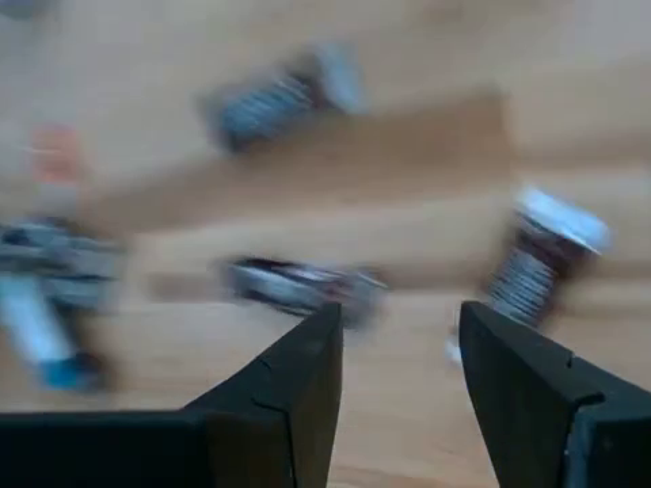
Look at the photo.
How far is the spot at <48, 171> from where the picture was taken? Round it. Looks like 14 inches.
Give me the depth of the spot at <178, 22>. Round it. I'd say 11 inches.
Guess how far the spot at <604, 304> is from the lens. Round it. I'd estimate 7 inches.
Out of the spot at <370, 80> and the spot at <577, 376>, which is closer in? The spot at <577, 376>, by the look of it.
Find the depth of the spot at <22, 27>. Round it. Close to 14 inches.
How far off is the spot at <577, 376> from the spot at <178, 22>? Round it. About 11 inches.
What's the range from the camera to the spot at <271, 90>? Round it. Depth: 9 inches.
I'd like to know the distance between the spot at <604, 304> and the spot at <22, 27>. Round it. Roughly 17 inches in a straight line.
